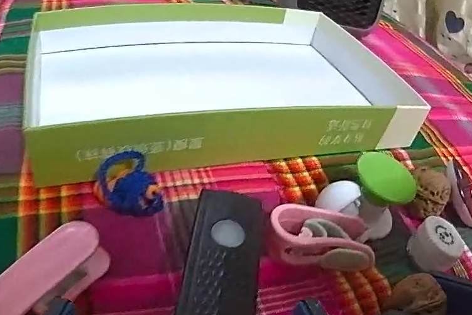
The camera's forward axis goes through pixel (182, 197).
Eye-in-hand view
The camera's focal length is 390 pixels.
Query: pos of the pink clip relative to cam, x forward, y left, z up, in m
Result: (0.122, 0.046, -0.023)
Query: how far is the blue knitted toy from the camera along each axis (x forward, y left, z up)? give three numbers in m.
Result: (0.161, 0.023, 0.007)
